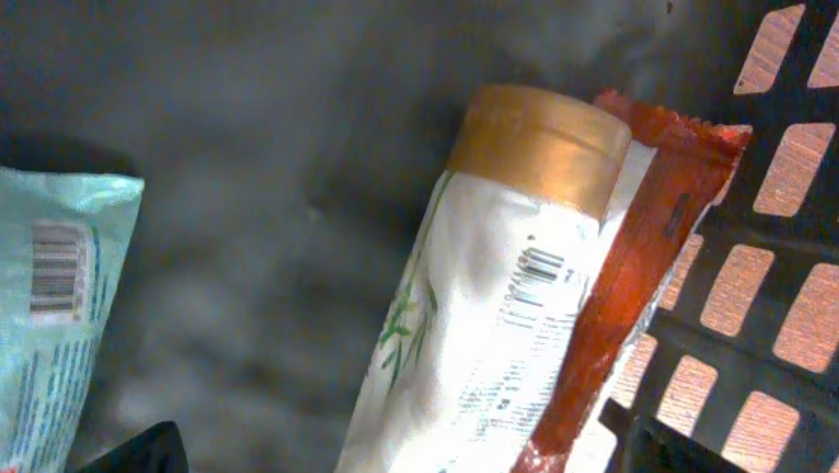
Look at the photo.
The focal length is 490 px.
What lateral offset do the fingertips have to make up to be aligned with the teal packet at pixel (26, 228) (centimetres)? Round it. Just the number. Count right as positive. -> -10
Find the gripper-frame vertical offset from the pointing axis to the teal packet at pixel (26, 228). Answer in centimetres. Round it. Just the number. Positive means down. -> -3
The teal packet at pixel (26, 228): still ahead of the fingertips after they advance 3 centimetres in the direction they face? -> yes
